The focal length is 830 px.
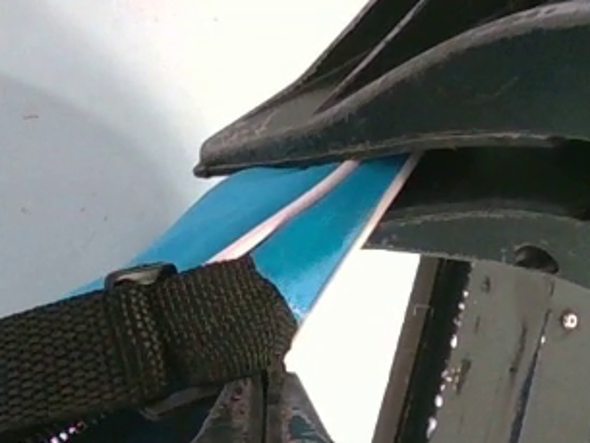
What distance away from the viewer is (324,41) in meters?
0.425

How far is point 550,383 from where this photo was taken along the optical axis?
1.581ft

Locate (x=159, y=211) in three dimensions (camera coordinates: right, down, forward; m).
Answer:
(-0.061, -0.004, 0.374)

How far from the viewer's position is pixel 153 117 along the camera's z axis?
37.7cm

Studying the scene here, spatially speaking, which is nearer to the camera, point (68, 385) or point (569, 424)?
point (68, 385)

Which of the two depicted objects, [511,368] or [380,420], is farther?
[511,368]

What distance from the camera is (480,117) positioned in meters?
0.144

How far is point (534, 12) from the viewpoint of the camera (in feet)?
0.402

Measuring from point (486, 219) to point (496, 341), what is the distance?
1.068ft

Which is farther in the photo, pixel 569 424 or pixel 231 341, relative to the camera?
pixel 569 424

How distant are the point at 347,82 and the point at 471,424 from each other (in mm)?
322

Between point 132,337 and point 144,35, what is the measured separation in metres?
0.271

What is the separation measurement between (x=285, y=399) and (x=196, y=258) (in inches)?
1.59

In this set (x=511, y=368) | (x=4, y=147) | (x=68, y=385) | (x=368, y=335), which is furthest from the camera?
(x=511, y=368)

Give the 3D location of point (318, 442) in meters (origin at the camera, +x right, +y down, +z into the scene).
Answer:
(0.003, 0.029, 0.106)

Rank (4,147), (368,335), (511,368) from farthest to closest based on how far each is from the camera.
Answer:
(511,368) > (368,335) > (4,147)

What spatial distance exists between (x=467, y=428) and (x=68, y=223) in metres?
0.243

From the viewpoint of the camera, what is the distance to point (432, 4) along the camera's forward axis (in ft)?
0.567

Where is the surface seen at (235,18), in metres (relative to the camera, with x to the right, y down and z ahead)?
(-0.029, -0.095, 0.401)

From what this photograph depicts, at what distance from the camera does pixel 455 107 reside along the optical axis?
0.146m

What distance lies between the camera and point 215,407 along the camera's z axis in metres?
0.121

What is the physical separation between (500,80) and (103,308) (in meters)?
0.072

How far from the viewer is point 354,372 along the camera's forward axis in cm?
42.0
